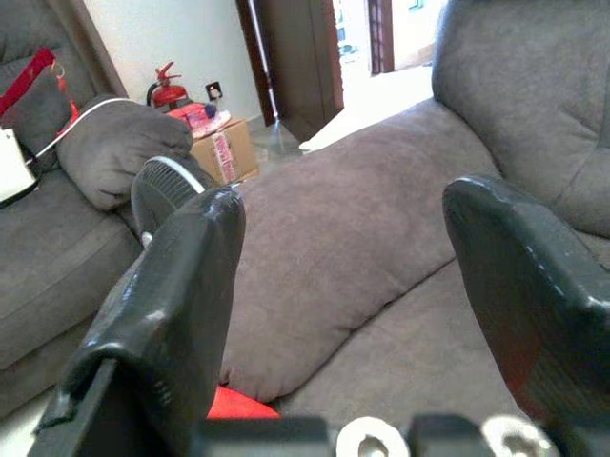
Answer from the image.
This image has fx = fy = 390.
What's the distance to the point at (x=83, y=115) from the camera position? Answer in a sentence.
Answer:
Seen from the camera, the point at (x=83, y=115) lies at a depth of 111.1cm.
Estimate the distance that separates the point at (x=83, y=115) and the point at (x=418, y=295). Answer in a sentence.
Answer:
The distance from the point at (x=83, y=115) to the point at (x=418, y=295) is 106.4cm.
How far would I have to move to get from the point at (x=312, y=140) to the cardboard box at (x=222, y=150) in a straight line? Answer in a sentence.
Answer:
The 3D distance between the point at (x=312, y=140) and the cardboard box at (x=222, y=150) comes to 28.6cm.
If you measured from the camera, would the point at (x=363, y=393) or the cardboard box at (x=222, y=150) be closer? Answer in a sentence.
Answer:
Looking at the point at (x=363, y=393) and the cardboard box at (x=222, y=150), the camera sits closer to the point at (x=363, y=393).
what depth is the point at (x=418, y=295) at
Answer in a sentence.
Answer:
In this image, the depth of the point at (x=418, y=295) is roughly 51.0cm.
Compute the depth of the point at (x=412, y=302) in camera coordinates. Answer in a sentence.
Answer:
Looking through the camera, the point at (x=412, y=302) is about 50.3cm away.
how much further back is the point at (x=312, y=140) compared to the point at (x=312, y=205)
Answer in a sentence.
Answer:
Relative to the camera, the point at (x=312, y=140) is deeper than the point at (x=312, y=205) by 67.0cm.
